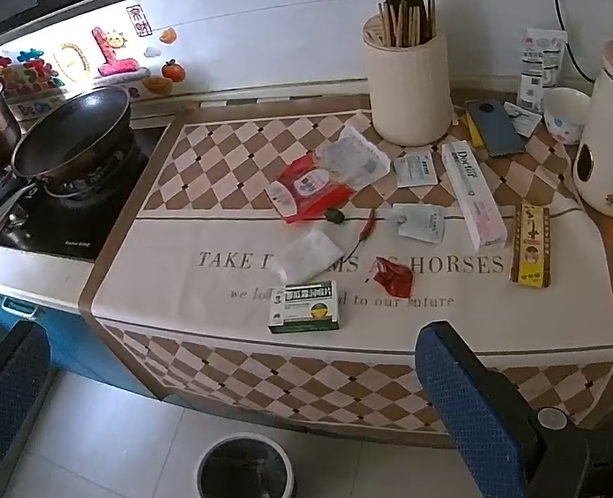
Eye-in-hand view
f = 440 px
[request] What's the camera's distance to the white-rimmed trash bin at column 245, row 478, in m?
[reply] Estimated at 1.149 m.
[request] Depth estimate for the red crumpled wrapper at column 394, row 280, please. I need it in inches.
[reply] Maybe 25.3 in.
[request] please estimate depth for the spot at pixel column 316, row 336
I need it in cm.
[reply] Depth: 61.9 cm.
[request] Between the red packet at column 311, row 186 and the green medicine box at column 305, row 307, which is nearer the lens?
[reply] Closer: the green medicine box
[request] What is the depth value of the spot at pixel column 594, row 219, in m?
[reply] Maybe 0.624 m.
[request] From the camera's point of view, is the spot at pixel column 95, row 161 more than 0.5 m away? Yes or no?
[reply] Yes.
